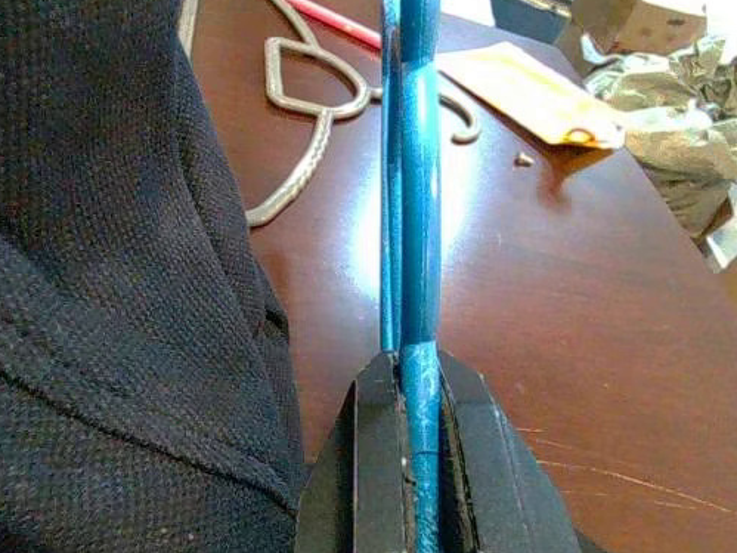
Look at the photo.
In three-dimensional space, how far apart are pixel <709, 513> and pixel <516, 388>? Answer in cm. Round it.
9 cm

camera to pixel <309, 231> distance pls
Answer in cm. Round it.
Maybe 27 cm.

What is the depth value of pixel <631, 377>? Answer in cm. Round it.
28 cm, roughly.

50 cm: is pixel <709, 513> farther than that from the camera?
No

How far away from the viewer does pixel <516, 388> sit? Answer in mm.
Roughly 248 mm.

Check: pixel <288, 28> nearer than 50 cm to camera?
Yes

